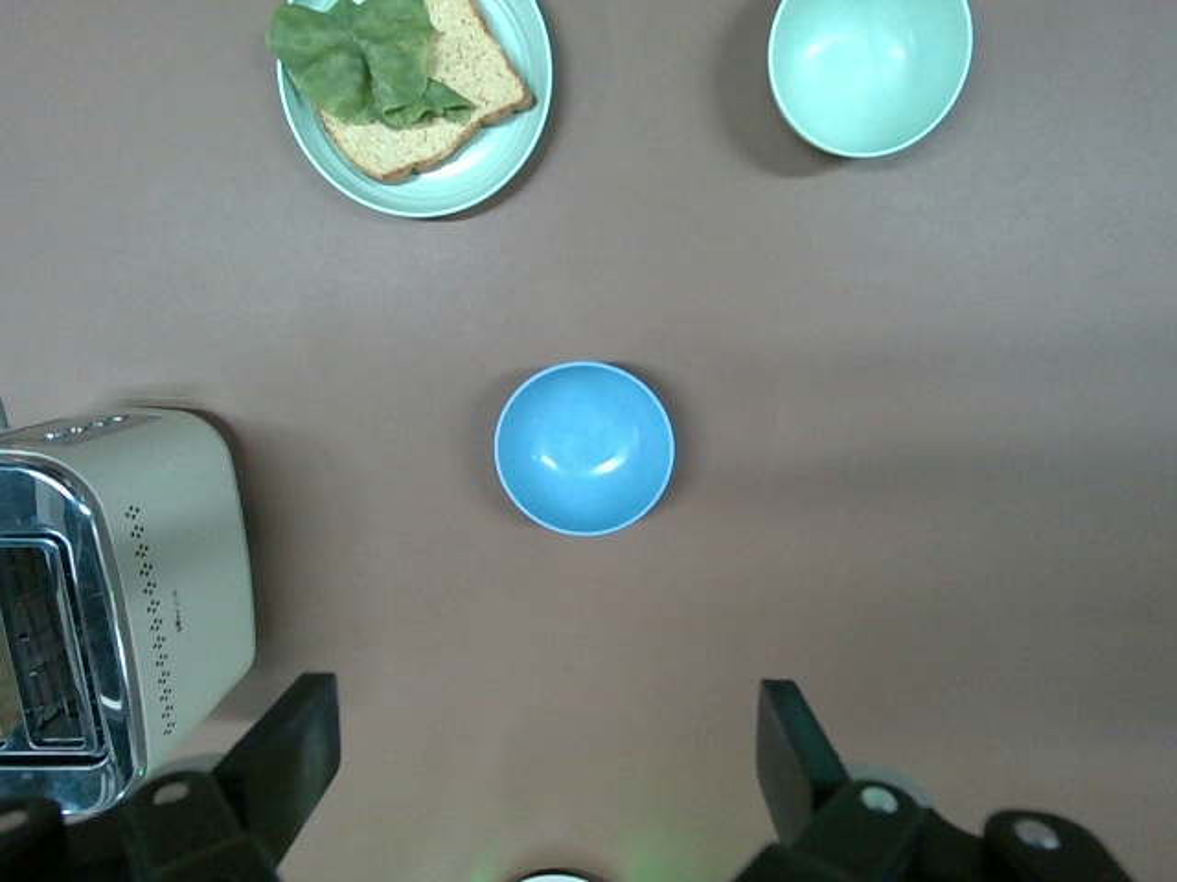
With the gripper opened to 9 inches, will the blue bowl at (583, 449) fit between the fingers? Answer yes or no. yes
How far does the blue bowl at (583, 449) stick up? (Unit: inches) 1.4 inches
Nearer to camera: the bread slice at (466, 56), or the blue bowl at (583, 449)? the bread slice
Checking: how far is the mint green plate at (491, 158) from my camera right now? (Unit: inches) 21.2 inches
